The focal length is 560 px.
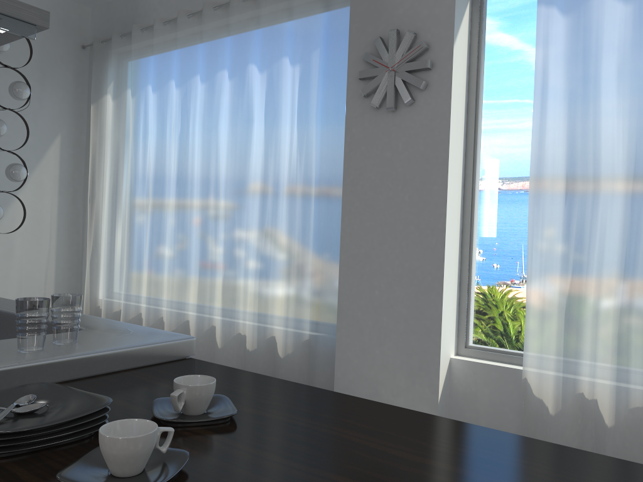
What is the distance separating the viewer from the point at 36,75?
538cm

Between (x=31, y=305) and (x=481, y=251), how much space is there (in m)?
2.75

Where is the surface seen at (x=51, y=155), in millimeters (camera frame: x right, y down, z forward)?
(-2678, -851, 5530)

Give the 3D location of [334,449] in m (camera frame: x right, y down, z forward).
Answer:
(0.02, 0.34, 0.90)

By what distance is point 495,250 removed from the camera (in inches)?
134

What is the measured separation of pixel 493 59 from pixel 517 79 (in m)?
0.21

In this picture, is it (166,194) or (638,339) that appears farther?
(166,194)

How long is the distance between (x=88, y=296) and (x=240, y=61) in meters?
2.82

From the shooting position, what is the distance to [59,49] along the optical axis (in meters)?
5.55

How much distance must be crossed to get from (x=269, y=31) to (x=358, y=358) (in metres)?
2.52

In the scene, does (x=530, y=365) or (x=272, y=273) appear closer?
(x=530, y=365)

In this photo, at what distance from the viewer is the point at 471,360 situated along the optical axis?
336 centimetres

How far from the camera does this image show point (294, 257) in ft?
13.3

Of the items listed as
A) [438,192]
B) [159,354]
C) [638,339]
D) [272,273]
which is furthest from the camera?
[272,273]

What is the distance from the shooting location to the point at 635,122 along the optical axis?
109 inches

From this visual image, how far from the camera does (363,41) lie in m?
3.67

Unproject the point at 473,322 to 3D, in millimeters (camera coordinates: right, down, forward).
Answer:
(950, 511, 3473)

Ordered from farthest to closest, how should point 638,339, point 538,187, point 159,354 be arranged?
point 538,187 → point 638,339 → point 159,354

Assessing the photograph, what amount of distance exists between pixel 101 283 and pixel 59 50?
237cm

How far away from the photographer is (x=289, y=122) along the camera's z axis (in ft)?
13.4

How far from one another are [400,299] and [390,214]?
21.1 inches

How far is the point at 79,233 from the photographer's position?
580 centimetres
